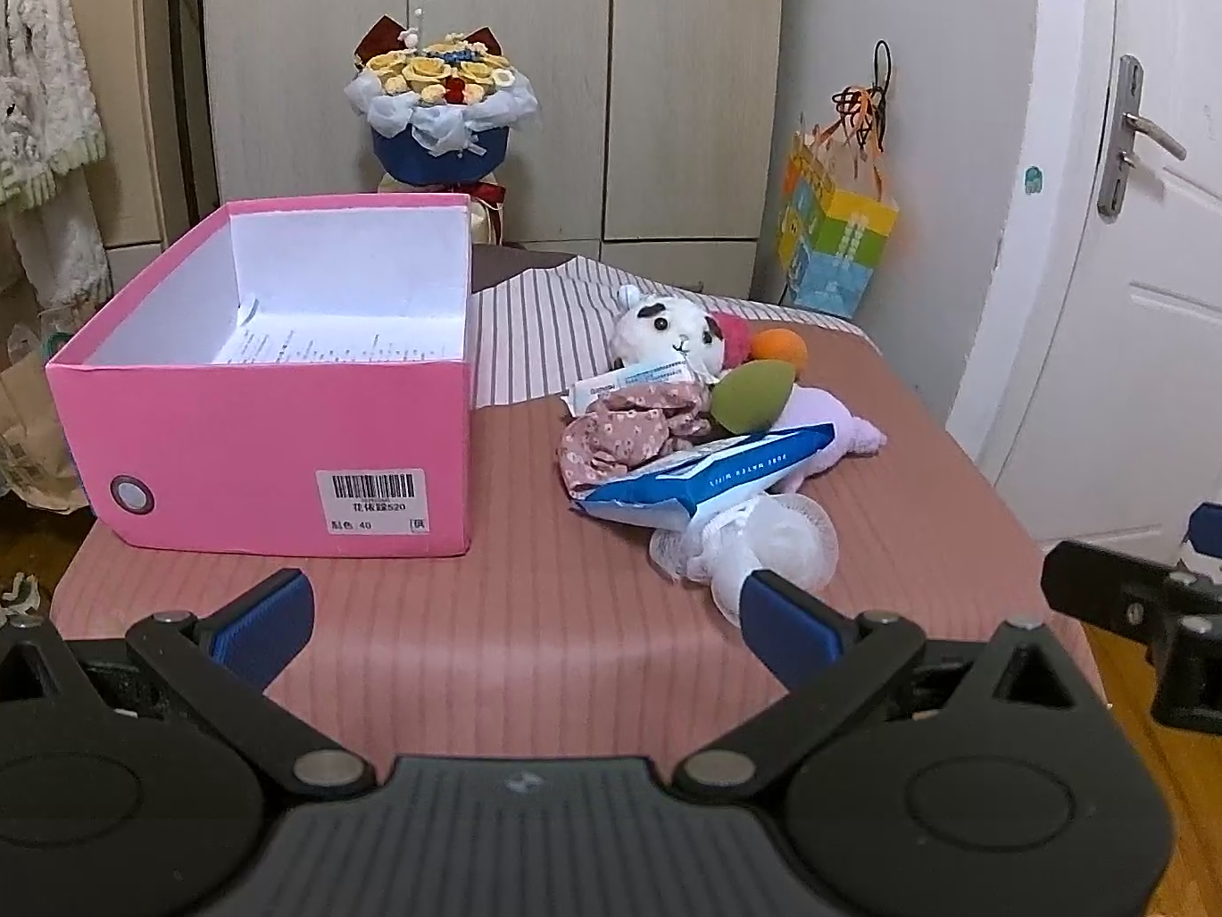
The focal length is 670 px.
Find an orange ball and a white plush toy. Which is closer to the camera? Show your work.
Orange ball: pixel (772, 342), depth: about 47.5 cm
White plush toy: pixel (658, 326), depth: about 41.9 cm
Compare the depths: 41.9 < 47.5
Answer: white plush toy
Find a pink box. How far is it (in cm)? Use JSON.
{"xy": [271, 390], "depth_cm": 26.4}
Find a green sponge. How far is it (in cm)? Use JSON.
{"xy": [752, 395], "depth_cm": 37.1}
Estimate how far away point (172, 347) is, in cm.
39.8
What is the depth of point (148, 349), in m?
0.361
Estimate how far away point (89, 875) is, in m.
0.038
